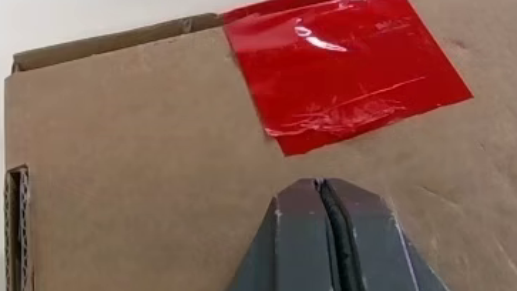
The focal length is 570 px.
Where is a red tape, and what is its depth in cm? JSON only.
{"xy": [342, 77], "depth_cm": 12.2}
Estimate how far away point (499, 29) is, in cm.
12.8
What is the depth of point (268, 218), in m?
0.082
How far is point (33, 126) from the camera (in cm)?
11.7
